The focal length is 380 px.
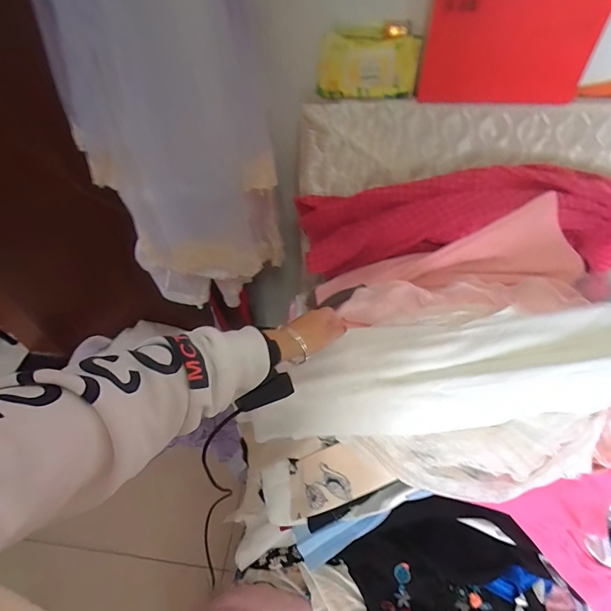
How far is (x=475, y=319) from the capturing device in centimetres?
59.6

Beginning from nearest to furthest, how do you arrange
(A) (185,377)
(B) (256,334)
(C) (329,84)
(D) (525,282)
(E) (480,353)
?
(A) (185,377), (B) (256,334), (E) (480,353), (D) (525,282), (C) (329,84)

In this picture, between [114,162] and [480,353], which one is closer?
[480,353]

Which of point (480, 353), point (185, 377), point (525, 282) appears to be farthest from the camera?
point (525, 282)

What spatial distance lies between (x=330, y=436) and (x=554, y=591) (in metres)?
0.464

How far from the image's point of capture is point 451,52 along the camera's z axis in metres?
0.716

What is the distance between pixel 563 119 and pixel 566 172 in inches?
4.46

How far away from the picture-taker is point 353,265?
847 mm

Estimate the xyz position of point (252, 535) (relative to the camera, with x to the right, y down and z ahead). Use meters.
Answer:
(-0.091, 0.399, 0.666)

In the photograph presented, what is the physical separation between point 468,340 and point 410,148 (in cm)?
46.1

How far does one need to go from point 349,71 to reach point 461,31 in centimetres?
20.5

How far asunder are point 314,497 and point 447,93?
81.1 cm

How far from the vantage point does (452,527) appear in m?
0.600

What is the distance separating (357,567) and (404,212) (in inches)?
24.52

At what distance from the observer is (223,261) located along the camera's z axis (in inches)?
32.48

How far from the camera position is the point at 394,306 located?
25.52 inches

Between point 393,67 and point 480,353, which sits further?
point 393,67

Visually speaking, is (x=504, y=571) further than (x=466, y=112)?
No

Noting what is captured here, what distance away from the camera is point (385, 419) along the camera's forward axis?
559 mm

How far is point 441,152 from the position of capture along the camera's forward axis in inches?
32.21

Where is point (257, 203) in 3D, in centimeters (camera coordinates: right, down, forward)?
(-9.7, -20.8, 78.2)

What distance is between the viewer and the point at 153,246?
871 mm

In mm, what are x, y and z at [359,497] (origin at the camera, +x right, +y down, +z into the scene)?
(80, 285, 571)
